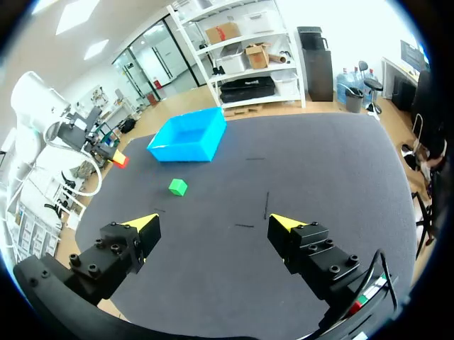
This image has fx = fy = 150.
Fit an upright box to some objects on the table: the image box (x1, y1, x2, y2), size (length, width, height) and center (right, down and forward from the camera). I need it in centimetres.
green cube: [169, 178, 187, 196], [3.5, 3.3, 2.7], [-11.9, 4.7, 36.0] cm

